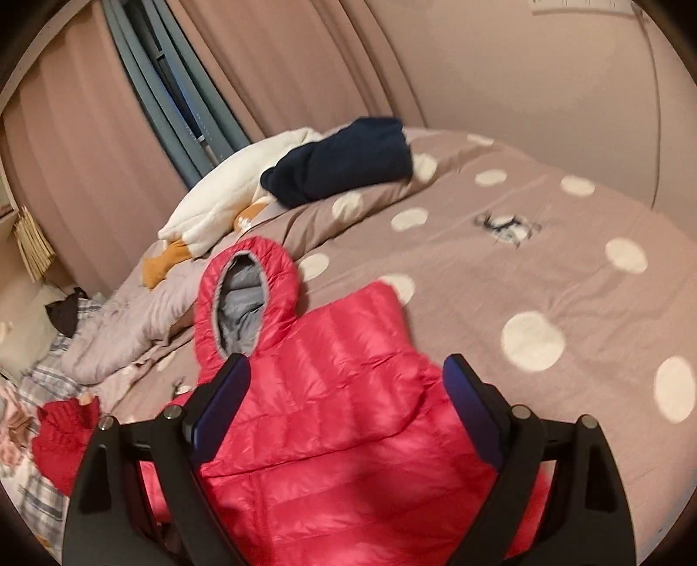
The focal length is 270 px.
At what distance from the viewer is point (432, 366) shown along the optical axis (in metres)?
0.196

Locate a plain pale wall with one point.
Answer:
[544,79]

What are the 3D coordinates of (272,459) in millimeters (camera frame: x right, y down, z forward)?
(-69, 156, 194)

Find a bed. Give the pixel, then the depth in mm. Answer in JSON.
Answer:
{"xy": [544, 243], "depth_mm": 263}

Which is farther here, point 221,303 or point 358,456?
point 221,303

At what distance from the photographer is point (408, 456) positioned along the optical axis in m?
0.158

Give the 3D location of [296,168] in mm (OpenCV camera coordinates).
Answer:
(-105, -228, 481)

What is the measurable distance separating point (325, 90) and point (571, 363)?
1.268 m

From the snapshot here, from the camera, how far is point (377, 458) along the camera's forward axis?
165 millimetres

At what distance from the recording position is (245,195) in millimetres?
585

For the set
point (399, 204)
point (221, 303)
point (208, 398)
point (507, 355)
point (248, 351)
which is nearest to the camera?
point (208, 398)

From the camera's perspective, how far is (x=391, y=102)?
1.082 meters

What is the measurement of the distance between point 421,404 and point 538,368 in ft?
0.361

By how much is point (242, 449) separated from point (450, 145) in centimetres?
64.5

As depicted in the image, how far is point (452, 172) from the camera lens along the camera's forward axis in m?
0.487

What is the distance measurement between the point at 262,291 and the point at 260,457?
0.867 ft

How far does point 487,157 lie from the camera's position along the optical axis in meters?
0.469

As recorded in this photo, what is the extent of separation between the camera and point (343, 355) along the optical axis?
0.227 meters

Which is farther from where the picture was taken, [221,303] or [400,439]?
[221,303]
